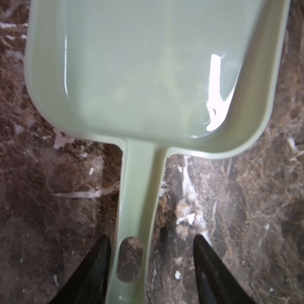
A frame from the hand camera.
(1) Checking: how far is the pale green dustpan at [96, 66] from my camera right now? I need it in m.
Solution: Its depth is about 0.099 m.
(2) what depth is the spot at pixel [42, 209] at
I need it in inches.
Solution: Its depth is about 4.3 in.
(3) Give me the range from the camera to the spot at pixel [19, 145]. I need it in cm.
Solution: About 10.2 cm from the camera.
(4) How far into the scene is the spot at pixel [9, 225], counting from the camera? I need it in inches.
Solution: Roughly 4.3 in.
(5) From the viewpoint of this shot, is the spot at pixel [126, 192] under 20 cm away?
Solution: Yes.
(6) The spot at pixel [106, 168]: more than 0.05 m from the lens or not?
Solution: Yes.
